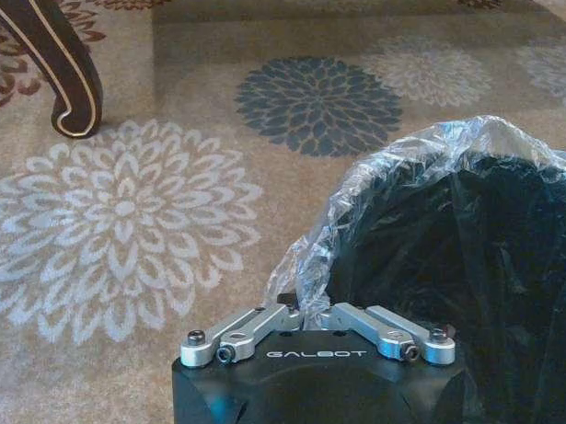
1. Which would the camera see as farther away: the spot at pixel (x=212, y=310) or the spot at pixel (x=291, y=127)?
The spot at pixel (x=291, y=127), I'd say.
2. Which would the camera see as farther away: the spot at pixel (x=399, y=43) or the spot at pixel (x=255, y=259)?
The spot at pixel (x=399, y=43), I'd say.
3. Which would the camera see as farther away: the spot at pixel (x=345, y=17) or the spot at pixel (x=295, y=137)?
The spot at pixel (x=345, y=17), I'd say.
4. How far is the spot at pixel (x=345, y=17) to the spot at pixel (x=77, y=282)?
The distance is about 1023mm.
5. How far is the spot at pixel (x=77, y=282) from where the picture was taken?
It's 521mm away.
